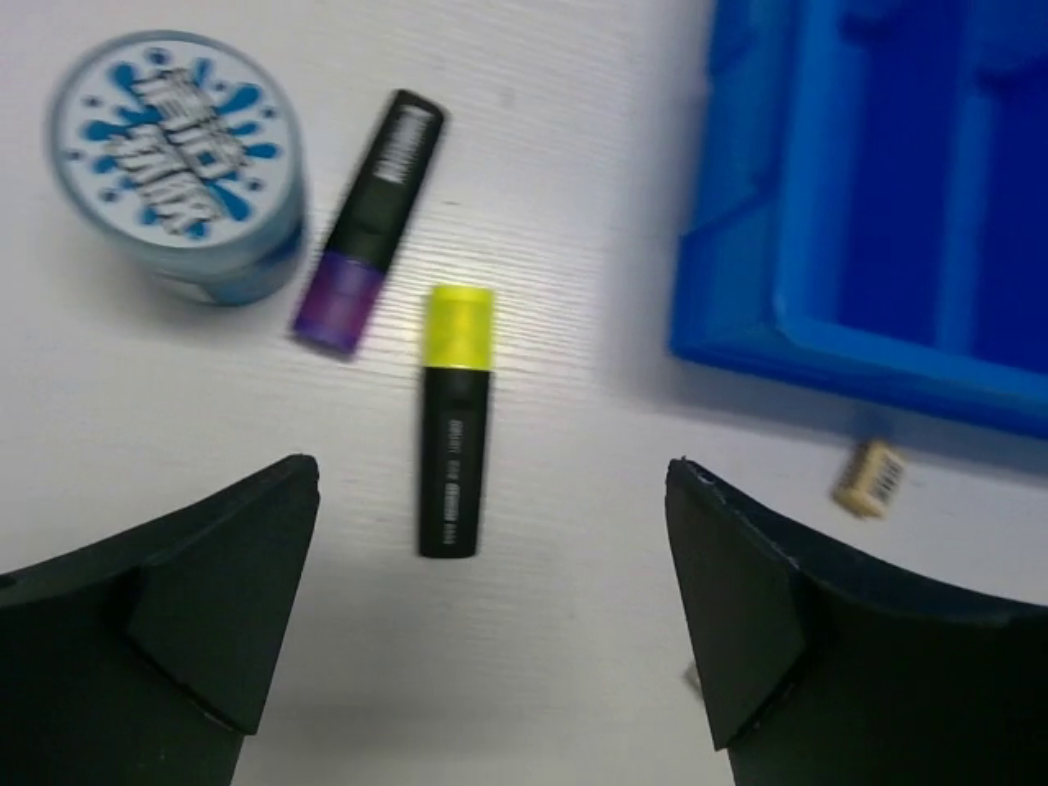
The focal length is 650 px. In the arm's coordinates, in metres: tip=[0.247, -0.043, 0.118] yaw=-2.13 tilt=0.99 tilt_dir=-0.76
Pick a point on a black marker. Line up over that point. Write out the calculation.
Black marker: pixel (362, 244)
Going straight down, the gripper lands at: (423, 462)
Error right in the picture ≈ -0.024 m
Error up in the picture ≈ 0.080 m
Picture right, in the arm's axes = (cos(yaw), sin(yaw)) = (cos(-2.13), sin(-2.13)) = (-0.531, -0.848)
Picture up, in the arm's axes = (-sin(yaw), cos(yaw)) = (0.848, -0.531)
Move = error right · picture right + error up · picture up = -0.024 · (-0.531, -0.848) + 0.080 · (0.848, -0.531) = (0.081, -0.022) m
Target = tip + move = (0.247, -0.043) + (0.081, -0.022) = (0.328, -0.065) m
Length of the move = √(0.081² + (-0.022)²) = 0.084 m
Lined up before moving (within 0.02 m)? 0.084 ≥ 0.02, so no
